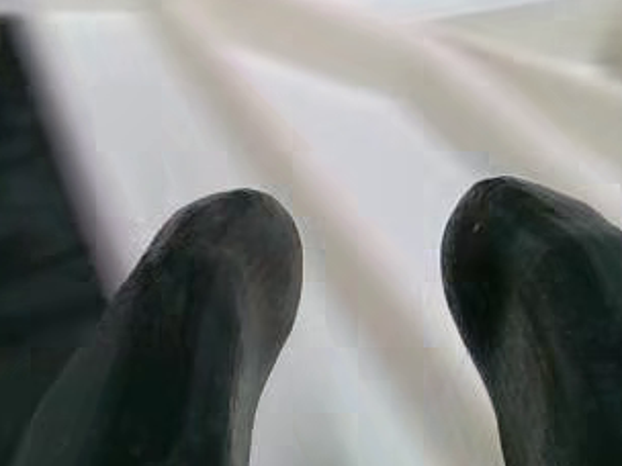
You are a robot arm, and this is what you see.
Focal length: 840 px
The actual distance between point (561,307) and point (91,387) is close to 39 mm.
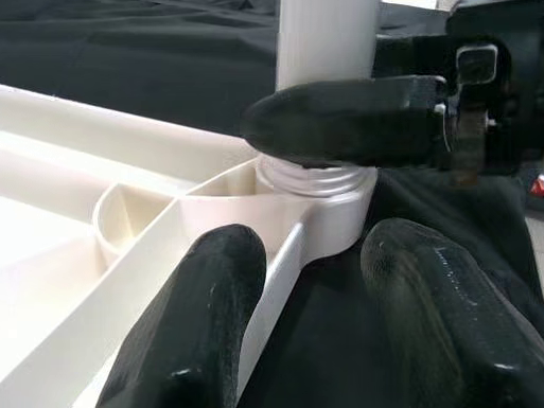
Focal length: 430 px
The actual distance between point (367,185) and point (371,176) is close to 5 mm.
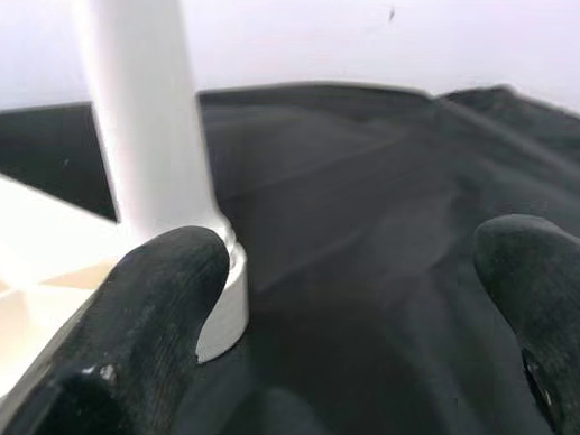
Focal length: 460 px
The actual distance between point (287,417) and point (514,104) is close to 502 mm.
